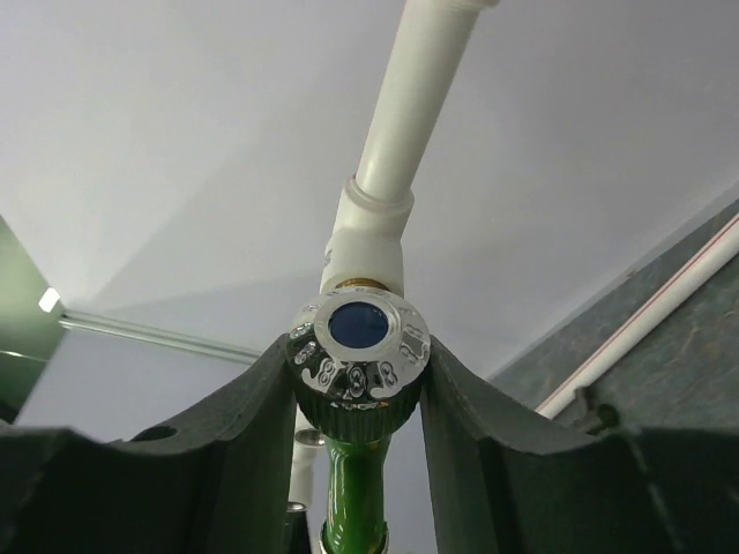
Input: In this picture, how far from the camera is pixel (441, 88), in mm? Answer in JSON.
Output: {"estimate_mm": 158}
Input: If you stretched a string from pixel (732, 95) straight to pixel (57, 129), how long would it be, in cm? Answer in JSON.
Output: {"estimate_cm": 74.0}
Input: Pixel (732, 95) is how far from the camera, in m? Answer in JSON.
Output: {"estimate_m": 0.404}
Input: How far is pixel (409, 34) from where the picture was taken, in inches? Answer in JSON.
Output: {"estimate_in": 5.8}
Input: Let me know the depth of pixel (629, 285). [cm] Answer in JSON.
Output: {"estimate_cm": 59.0}
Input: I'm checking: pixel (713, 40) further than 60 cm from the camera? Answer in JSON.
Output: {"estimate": false}
